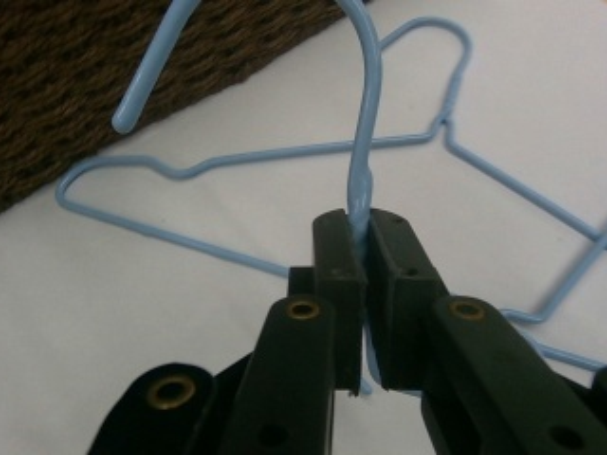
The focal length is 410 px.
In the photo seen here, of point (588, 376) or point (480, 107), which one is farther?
point (480, 107)

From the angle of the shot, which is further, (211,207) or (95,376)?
(211,207)

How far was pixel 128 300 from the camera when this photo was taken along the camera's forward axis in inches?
8.17

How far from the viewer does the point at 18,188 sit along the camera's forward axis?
22.6cm

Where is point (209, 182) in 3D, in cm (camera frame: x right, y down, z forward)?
(-5.2, -2.5, 23.2)

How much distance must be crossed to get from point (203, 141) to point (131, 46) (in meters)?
0.061

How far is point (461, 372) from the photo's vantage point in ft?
0.195

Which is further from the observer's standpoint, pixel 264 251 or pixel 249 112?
pixel 249 112

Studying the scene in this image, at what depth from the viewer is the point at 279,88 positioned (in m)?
0.258

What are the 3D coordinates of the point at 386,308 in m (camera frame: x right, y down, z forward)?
(0.016, 0.016, 0.079)

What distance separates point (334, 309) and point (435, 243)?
0.142 meters

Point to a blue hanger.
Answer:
[365, 114]

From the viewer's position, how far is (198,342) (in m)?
0.196

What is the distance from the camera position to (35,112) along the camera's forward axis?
20.5 centimetres

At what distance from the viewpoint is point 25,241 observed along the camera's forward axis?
0.740 feet

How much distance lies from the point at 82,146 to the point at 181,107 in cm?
5.9

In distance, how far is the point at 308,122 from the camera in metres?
0.245

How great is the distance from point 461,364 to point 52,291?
0.216 metres

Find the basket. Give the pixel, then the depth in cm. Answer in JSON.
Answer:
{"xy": [19, 105], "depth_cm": 19.7}
